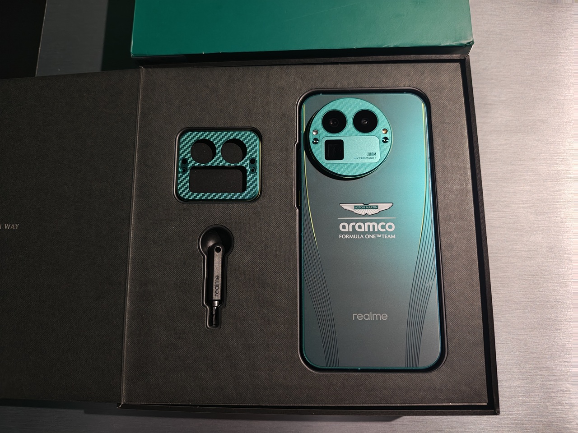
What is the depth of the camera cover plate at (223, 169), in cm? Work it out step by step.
Edges: (176, 165), (260, 165)
Physical span: about 5.1 cm
Span in the image = 260 - 176 = 84 px
Focal length: about 380 px
Depth = focal length * physical span / span in the image = 380 * 5.1 / 84 = 23.1 cm
